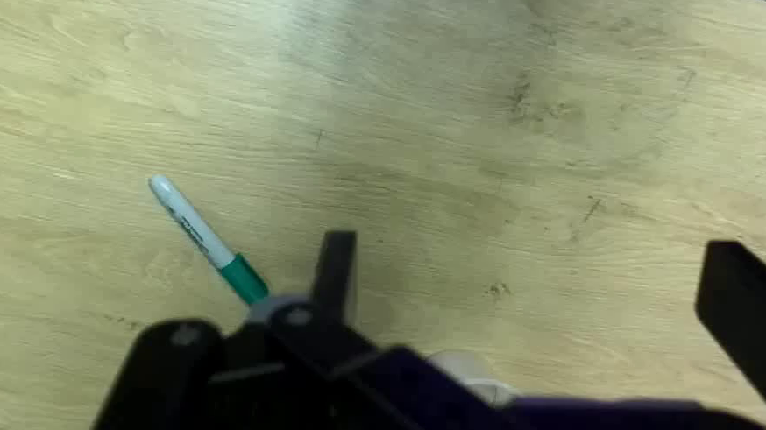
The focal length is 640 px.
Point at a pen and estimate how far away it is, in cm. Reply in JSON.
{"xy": [204, 238], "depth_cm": 50.8}
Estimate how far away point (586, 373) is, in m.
0.601
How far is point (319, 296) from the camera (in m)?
0.126
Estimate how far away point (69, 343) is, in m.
0.527
